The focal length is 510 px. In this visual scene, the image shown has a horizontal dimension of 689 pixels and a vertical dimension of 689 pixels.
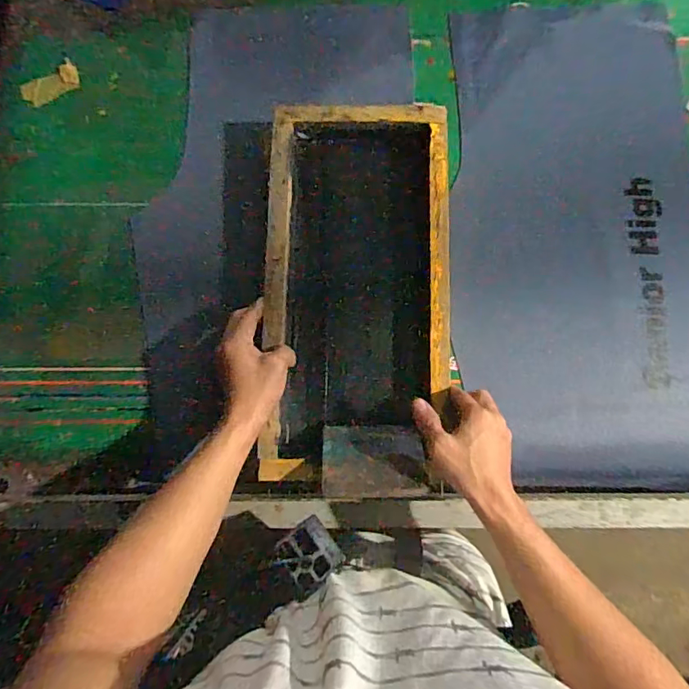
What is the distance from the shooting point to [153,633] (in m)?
0.432

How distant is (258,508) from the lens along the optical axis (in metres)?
0.628

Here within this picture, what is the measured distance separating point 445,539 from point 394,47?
2.265 feet

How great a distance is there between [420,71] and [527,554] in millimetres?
628

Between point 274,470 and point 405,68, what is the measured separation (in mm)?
575

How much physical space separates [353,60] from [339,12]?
7.9 cm

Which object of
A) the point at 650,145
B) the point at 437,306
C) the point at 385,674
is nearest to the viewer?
the point at 385,674

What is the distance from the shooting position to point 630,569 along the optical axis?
1510 mm

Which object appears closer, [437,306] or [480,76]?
[437,306]

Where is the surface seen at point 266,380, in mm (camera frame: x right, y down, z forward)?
(-80, 37, 532)

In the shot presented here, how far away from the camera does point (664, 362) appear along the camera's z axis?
0.613m

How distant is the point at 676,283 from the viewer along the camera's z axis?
24.77 inches

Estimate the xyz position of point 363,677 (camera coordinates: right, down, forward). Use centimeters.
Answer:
(1.3, 21.8, 34.8)

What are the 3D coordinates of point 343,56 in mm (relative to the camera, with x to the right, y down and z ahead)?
(-1, -415, 710)

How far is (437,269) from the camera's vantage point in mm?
595

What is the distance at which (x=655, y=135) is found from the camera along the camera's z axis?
26.45 inches

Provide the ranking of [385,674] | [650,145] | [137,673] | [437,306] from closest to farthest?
1. [385,674]
2. [137,673]
3. [437,306]
4. [650,145]

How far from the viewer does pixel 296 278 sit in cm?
62.9

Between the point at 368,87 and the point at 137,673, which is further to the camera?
the point at 368,87

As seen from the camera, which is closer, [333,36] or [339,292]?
[339,292]

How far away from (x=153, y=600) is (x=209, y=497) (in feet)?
0.302

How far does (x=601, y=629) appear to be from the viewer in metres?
0.424

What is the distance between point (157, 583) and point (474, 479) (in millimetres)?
290
